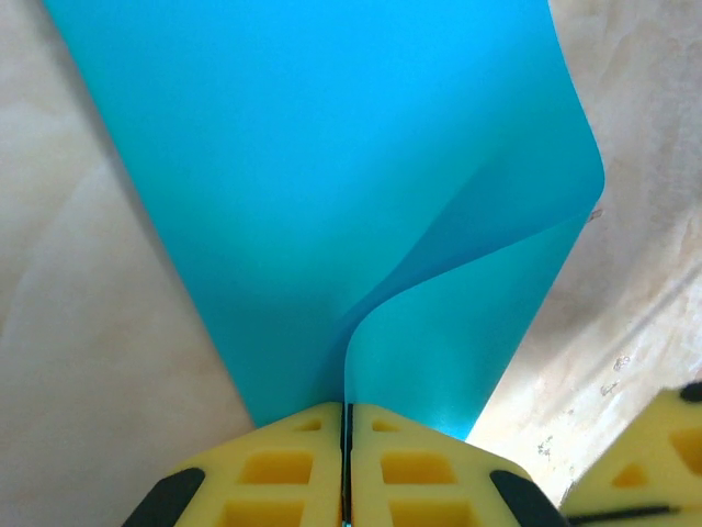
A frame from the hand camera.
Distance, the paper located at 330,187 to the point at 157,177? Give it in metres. 0.029 metres
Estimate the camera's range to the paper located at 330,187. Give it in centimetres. 7.8 centimetres
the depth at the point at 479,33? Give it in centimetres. 8.7 centimetres
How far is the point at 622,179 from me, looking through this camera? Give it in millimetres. 131 millimetres
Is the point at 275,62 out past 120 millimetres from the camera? No
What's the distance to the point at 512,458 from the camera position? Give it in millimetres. 138 millimetres
